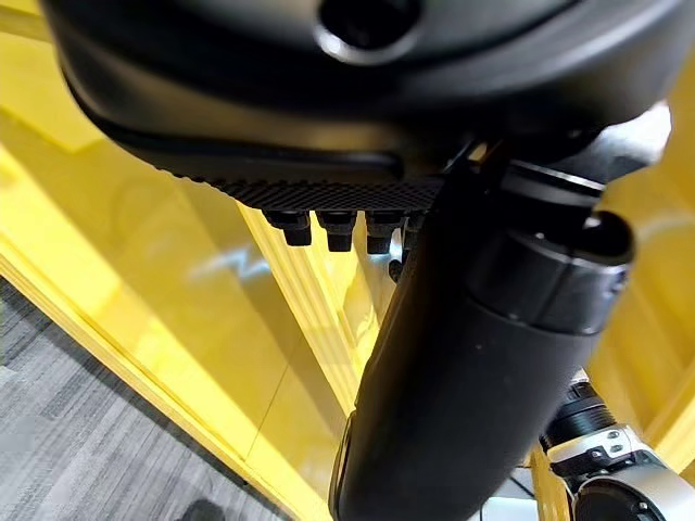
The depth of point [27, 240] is 44.6 centimetres.
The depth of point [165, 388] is 62.9 centimetres.
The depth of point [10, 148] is 43.1 centimetres.
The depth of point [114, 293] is 54.9 centimetres.
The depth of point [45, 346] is 62.9 centimetres.
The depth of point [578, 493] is 24.0 centimetres.
